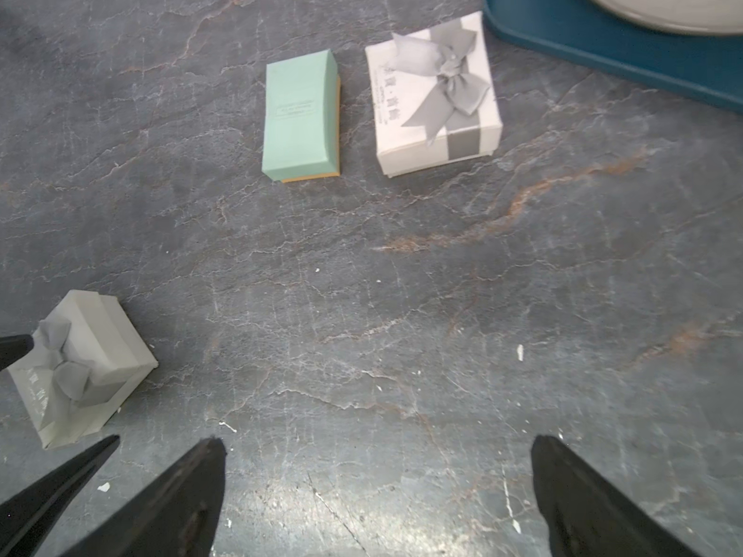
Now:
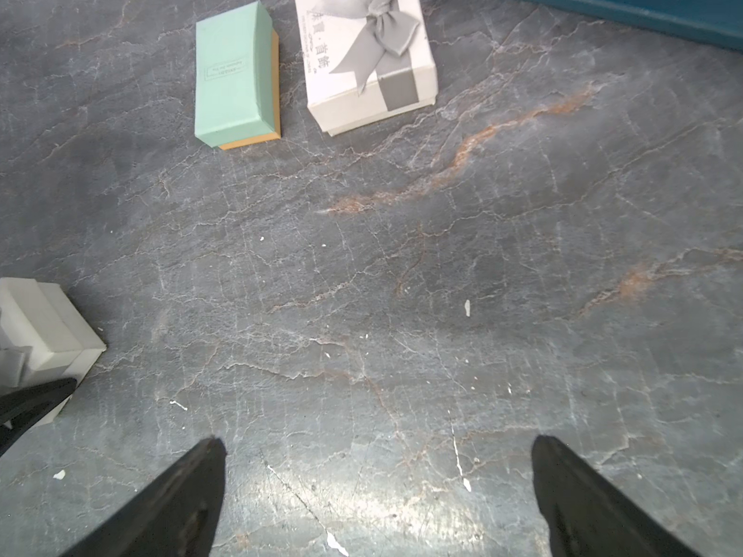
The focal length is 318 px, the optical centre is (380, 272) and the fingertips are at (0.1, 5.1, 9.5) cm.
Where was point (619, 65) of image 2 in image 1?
[672, 131]
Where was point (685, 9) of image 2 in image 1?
[737, 86]
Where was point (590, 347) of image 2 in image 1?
[641, 400]
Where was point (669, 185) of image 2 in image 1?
[720, 249]
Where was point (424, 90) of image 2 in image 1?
[486, 144]
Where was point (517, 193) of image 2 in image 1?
[571, 245]
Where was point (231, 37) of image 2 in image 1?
[301, 81]
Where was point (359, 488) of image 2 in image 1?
[408, 522]
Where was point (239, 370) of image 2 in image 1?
[290, 396]
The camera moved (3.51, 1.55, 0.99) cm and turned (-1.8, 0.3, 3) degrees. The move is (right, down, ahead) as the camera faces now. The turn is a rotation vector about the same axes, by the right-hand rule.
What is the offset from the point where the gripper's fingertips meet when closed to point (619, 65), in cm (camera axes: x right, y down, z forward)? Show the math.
Match in image 1: (672, 131)
Lens distortion: small
Without the rotation = (672, 131) rotated by (1.8, -0.3, -3) degrees = (665, 104)
Parallax in x = 665 - 619 = 46 px
Pixels from centre = 665 - 380 = 285 px
Depth = (focal length · move right - pixels from centre · move ahead) / parallax = (318 · 3.51 - 285 · 0.99) / 46 = (1116.18 - 282.15) / 46 = 834.03 / 46 = 18.1 cm
Right of the camera ≈ 13.6 cm
Down from the camera ≈ -11.0 cm
From the fingertips = (right, down, depth) - fingertips = (13.6, -11.0, 18.1) - (0.1, 5.1, 9.5) = (13.5, -16.1, 8.6) cm
Between the fingers? no
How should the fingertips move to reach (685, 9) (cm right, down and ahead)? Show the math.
Match in image 1: (737, 86)
Lens distortion: small, but non-square pixels can throw off triangulation
Estimated depth ≈ 16.9 cm
Right of the camera ≈ 16.3 cm
Down from the camera ≈ -13.1 cm
From the fingertips = (right, down, depth) - fingertips = (16.3, -13.1, 16.9) - (0.1, 5.1, 9.5) = (16.2, -18.2, 7.4) cm
Between the fingers? no
